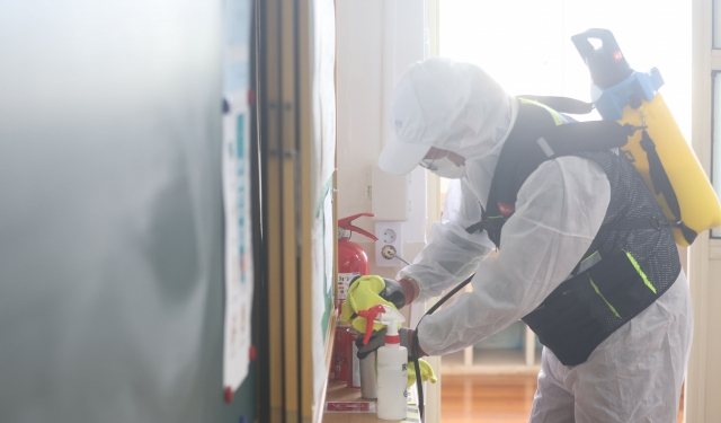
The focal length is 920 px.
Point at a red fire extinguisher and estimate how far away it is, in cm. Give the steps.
Location: (345, 276)
Edges: (340, 380), (354, 216)
Size in the image = √((354 − 340)² + (380 − 216)²) = 165 px
Physical size ≈ 47.3 cm
Distance = focal length × physical size ÷ size in the image = 920 × 47.3 ÷ 165 = 263.7 cm
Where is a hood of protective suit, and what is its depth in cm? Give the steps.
Location: (446, 115)
Edges: (386, 141), (513, 97)
Size in the image = √((513 − 386)² + (141 − 97)²) = 134 px
Physical size ≈ 31.9 cm
Distance = focal length × physical size ÷ size in the image = 920 × 31.9 ÷ 134 = 219.0 cm
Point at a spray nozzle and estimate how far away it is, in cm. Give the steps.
Location: (384, 319)
Edges: (358, 313), (397, 327)
Size in the image = √((397 − 358)² + (327 − 313)²) = 41 px
Physical size ≈ 9.3 cm
Distance = focal length × physical size ÷ size in the image = 920 × 9.3 ÷ 41 = 208.7 cm
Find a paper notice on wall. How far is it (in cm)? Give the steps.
Location: (238, 245)
Edges: (236, 98), (236, 387)
Size in the image = 387 − 98 = 289 px
Physical size ≈ 44.8 cm
Distance = focal length × physical size ÷ size in the image = 920 × 44.8 ÷ 289 = 142.6 cm
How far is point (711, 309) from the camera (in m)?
3.418
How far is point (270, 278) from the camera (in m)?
1.573
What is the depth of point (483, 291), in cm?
210.7
